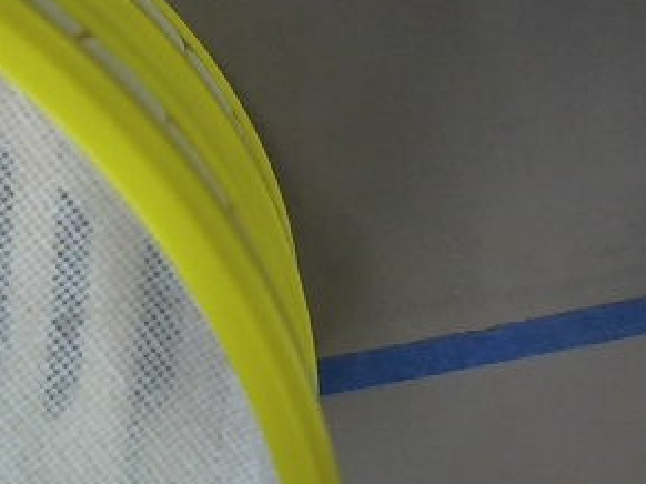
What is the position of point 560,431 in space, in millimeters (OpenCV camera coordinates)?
(61, 49, 275)

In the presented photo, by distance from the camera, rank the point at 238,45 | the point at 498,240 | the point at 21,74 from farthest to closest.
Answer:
the point at 498,240 > the point at 238,45 > the point at 21,74

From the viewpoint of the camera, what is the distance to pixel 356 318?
10.21 inches

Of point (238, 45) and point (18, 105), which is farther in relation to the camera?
point (238, 45)

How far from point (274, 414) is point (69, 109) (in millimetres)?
43

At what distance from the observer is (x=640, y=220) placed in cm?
26.2

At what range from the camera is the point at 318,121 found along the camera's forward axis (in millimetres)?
245

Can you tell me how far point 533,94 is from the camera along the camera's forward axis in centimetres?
25.0

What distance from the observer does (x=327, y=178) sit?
249mm

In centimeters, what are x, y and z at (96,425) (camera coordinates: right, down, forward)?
(-3.4, 2.8, 15.6)

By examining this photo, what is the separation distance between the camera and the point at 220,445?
15.4 cm

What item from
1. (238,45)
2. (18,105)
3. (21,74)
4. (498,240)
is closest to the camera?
(21,74)

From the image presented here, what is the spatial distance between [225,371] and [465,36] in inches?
4.91

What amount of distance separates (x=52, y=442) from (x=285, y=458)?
4.9cm

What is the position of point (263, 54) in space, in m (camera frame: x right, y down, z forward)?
(-0.014, -0.044, 0.239)

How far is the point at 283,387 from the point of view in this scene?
4.87 inches

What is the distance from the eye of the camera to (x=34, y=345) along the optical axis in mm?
153

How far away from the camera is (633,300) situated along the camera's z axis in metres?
0.267

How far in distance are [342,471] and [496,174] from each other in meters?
0.086

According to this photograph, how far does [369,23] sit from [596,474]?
0.436ft

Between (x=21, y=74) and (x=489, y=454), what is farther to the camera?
(x=489, y=454)

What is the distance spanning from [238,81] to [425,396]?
0.308ft
